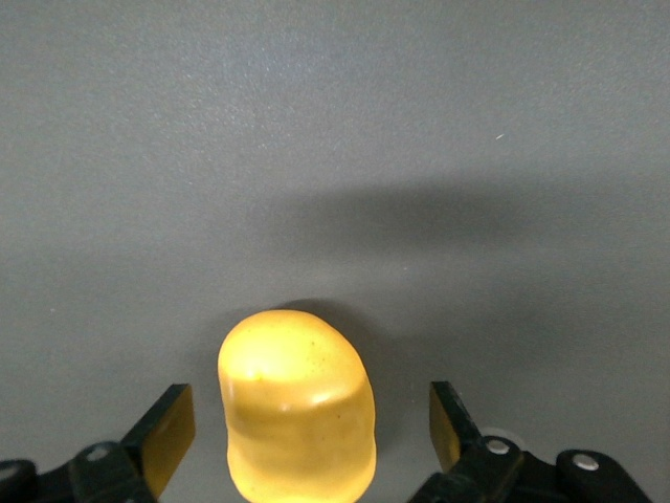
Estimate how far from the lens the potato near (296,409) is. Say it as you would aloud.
one hundred forty-six millimetres
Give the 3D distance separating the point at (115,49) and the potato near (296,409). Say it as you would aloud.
one hundred sixty-one millimetres
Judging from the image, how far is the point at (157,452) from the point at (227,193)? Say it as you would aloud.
one hundred three millimetres
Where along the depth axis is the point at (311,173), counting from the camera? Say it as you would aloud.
one hundred seventy-four millimetres
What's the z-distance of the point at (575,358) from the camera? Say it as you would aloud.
one hundred ninety millimetres
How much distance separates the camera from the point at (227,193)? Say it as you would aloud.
one hundred seventy-seven millimetres
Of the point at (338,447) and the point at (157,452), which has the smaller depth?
the point at (157,452)
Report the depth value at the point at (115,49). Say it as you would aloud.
one hundred sixty-six millimetres
